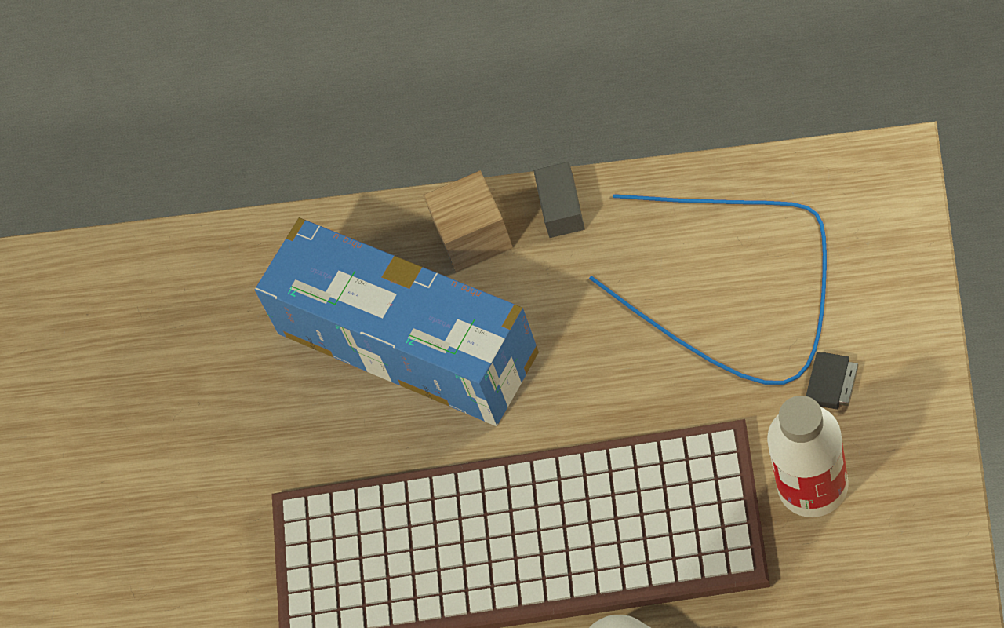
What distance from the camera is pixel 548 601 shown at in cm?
197.8

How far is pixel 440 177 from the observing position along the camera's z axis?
3047mm

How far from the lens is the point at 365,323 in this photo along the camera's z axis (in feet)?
6.69

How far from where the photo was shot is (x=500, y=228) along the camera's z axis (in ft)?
6.90

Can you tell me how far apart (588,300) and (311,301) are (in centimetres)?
21.4

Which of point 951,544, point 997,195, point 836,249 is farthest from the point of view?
point 997,195

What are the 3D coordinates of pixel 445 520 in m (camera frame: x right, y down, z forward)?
(-0.041, 0.151, 2.021)

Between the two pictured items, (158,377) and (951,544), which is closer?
(951,544)

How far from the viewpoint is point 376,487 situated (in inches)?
80.32

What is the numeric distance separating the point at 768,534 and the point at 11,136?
1.46 meters

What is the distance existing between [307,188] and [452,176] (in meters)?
0.16

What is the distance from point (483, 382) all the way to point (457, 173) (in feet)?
3.48

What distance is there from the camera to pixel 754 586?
6.436ft

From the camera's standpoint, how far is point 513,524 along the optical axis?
79.15 inches

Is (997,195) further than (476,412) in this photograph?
Yes

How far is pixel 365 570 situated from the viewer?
201.1cm

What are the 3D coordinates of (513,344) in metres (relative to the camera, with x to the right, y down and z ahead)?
(0.008, 0.022, 2.033)
